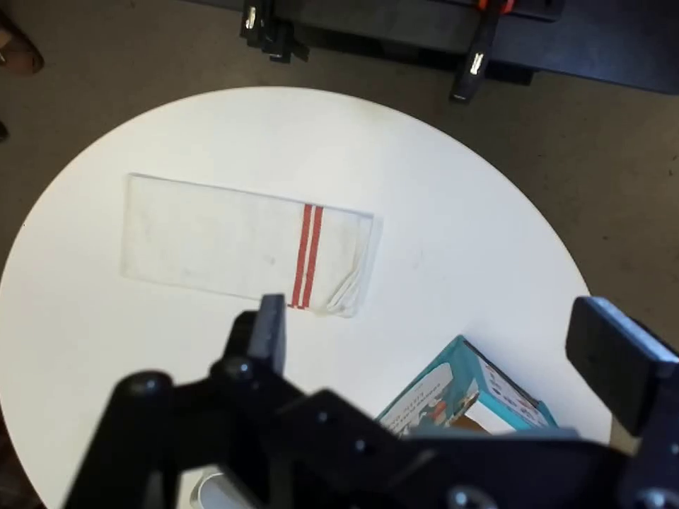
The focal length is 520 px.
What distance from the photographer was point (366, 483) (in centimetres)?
7.9

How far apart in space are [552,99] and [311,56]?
24.31 inches

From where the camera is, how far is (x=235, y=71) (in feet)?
4.541

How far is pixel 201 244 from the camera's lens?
27.72 inches

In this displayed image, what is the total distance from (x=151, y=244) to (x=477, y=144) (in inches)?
36.45

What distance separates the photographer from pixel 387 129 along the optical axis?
64.3cm

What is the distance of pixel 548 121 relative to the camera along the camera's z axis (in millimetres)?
1317

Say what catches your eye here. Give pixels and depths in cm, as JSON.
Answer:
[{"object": "box", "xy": [466, 367], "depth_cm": 60.8}]

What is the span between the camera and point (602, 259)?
1375mm

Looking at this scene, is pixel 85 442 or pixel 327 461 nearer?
pixel 327 461

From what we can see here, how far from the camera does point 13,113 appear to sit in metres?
1.500

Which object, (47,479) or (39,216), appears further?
(47,479)

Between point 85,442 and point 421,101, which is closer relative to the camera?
point 85,442

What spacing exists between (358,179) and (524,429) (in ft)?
1.131

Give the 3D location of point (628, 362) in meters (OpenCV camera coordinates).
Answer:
(0.072, 0.027, 0.132)

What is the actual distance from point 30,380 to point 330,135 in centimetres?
60.5

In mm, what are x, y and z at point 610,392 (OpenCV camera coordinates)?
(72, 37, 140)

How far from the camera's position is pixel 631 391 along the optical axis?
13.1 centimetres
